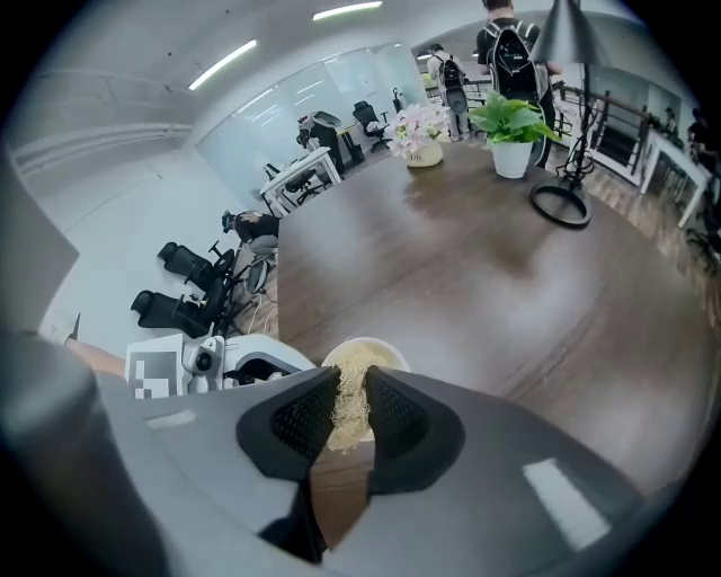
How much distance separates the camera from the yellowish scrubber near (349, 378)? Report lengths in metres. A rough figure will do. Around 0.10 meters
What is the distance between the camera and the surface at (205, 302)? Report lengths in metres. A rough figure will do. Around 1.36 meters
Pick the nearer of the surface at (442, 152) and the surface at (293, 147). The surface at (442, 152)
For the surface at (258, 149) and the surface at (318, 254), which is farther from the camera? The surface at (258, 149)
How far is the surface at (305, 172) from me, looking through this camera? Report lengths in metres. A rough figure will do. Around 2.54 meters
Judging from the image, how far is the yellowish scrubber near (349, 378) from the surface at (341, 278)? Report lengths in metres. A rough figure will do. Around 0.24 meters
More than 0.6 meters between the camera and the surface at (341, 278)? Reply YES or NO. NO
